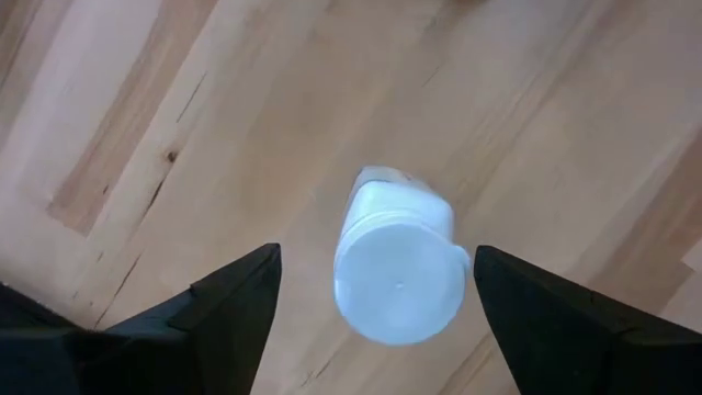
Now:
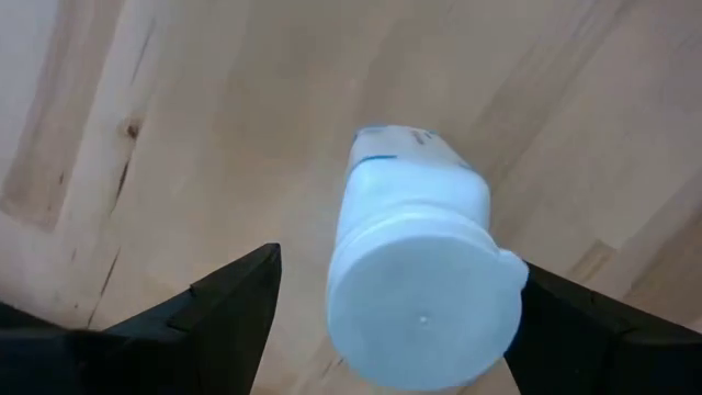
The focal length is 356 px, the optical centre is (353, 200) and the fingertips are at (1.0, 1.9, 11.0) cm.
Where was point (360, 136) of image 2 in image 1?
[364, 169]
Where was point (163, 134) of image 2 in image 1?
[199, 159]
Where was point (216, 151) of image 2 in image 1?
[237, 176]
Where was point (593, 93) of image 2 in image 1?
[533, 152]
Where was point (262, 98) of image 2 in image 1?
[279, 138]
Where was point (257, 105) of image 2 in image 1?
[274, 144]
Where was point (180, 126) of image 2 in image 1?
[211, 155]
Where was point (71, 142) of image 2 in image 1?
[121, 161]
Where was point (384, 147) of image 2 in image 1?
[383, 175]
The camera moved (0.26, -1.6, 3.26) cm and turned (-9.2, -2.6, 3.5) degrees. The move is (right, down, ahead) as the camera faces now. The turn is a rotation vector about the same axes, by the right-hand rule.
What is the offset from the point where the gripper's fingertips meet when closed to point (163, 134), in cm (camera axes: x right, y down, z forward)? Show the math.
Same point in image 1: (199, 159)
Lens distortion: small
With the camera's turn undone = (199, 159) rotated by (9.2, 2.6, -3.5) degrees = (210, 110)
Shift in x = 210 - 163 = 47 px
Pixels from centre = 210 - 353 = -143 px
Depth = (focal length * move right - pixels from centre * move ahead) / shift = (356 * 0.26 - (-143) * 3.26) / 47 = (92.56 - (-466.18)) / 47 = 558.74 / 47 = 11.9 cm
Right of the camera = (x - centre x) * depth / focal length = (163 - 353) * 11.9 / 356 = -6.4 cm
Down from the camera = (y - centre y) * depth / focal length = (134 - 200) * 11.9 / 356 = -2.2 cm
Offset = (right, down, depth) - fingertips = (-6.4, -2.2, 11.9) - (1.0, 1.9, 11.0) = (-7.4, -4.1, 0.9) cm
Is that point where the fingertips would close? no
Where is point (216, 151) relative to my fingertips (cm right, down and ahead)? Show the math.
Same point in image 1: (237, 176)
Lens distortion: small
With the camera's turn undone = (237, 176) rotated by (9.2, 2.6, -3.5) degrees = (249, 125)
Shift in x = 249 - 216 = 33 px
Pixels from centre = 249 - 353 = -104 px
Depth = (focal length * move right - pixels from centre * move ahead) / shift = (356 * 0.26 - (-104) * 3.26) / 33 = (92.56 - (-339.04)) / 33 = 431.6 / 33 = 13.1 cm
Right of the camera = (x - centre x) * depth / focal length = (216 - 353) * 13.1 / 356 = -5.0 cm
Down from the camera = (y - centre y) * depth / focal length = (151 - 200) * 13.1 / 356 = -1.8 cm
Offset = (right, down, depth) - fingertips = (-5.0, -1.8, 13.1) - (1.0, 1.9, 11.0) = (-6.0, -3.7, 2.1) cm
Is that point where the fingertips would close? no
